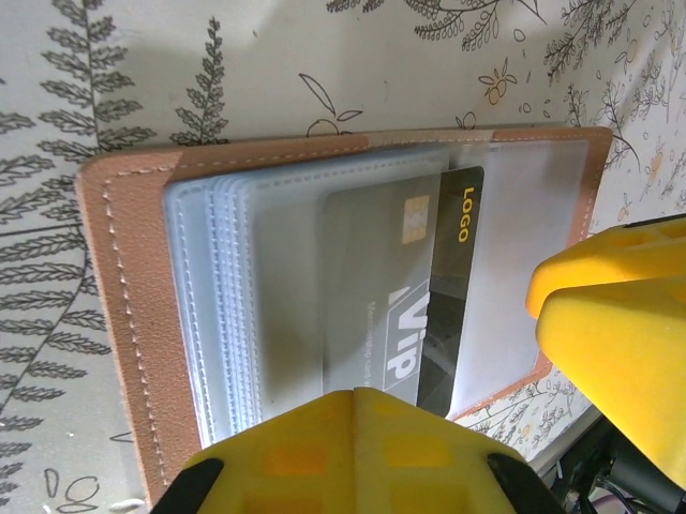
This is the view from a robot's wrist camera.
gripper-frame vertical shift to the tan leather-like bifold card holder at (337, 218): up: 42 mm
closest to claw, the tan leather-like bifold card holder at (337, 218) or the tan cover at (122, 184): the tan leather-like bifold card holder
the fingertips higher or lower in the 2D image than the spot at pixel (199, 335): lower
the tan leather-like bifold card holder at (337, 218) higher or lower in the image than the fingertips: higher
